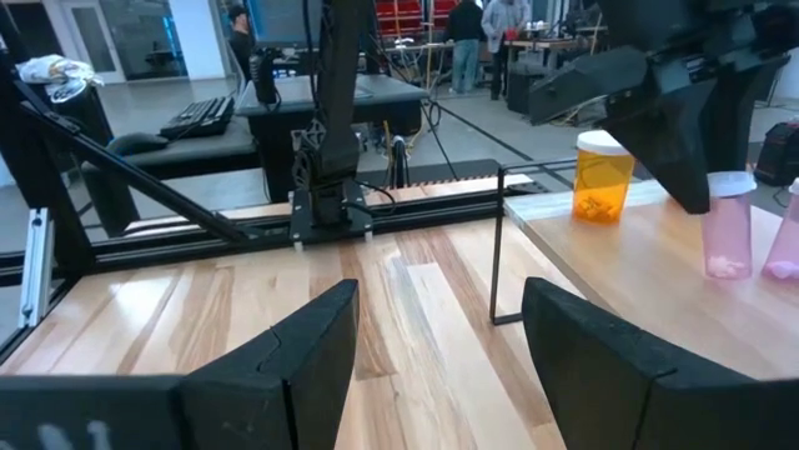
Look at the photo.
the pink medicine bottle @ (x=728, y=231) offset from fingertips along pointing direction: 12.0 centimetres
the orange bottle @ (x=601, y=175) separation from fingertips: 25.3 centimetres
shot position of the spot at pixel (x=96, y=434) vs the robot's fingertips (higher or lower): lower
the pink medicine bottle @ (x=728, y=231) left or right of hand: right
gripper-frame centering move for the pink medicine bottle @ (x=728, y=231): 17.6 centimetres to the right, 2.8 centimetres down
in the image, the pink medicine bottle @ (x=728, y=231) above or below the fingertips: above
